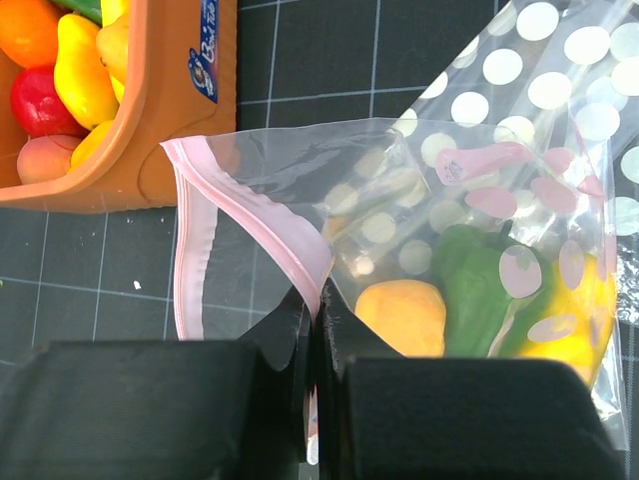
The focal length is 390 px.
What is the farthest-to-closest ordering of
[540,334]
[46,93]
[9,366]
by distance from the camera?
[9,366], [46,93], [540,334]

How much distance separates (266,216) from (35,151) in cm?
38.6

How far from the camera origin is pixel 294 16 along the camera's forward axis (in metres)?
0.400

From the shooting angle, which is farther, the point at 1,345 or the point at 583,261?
the point at 1,345

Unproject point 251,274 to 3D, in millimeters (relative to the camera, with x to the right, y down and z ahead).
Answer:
(-70, 35, 392)

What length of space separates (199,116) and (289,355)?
0.314 meters

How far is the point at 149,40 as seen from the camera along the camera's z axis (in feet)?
0.853

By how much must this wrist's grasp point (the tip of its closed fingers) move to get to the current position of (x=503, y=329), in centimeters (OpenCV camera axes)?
(12.5, 4.2, 11.1)

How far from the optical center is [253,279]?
391 mm

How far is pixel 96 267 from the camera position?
46.4 cm

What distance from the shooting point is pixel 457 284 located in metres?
0.275

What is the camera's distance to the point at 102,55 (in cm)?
32.5

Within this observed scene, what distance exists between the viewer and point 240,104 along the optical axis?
41.4 cm

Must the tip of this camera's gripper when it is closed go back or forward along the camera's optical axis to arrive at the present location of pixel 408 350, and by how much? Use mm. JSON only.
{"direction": "forward", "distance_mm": 101}

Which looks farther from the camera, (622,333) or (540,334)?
(622,333)

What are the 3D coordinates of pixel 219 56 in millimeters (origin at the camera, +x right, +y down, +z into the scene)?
(-95, -170, 362)

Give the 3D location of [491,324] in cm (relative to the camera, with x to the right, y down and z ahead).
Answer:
(11.5, 5.7, 26.1)

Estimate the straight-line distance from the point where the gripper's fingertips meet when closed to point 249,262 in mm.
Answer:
253

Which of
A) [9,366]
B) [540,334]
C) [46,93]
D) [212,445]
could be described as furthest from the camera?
[9,366]

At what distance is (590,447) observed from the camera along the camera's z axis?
30 millimetres

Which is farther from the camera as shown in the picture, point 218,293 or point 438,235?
point 218,293

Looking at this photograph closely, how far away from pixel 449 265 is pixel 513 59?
0.177m

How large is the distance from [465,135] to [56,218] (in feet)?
1.615

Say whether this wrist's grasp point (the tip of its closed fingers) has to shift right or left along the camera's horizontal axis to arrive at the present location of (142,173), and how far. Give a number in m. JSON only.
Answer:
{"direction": "left", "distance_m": 0.137}

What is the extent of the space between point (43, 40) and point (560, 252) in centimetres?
50.8

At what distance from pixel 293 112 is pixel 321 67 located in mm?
52

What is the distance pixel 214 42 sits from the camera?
1.162 ft
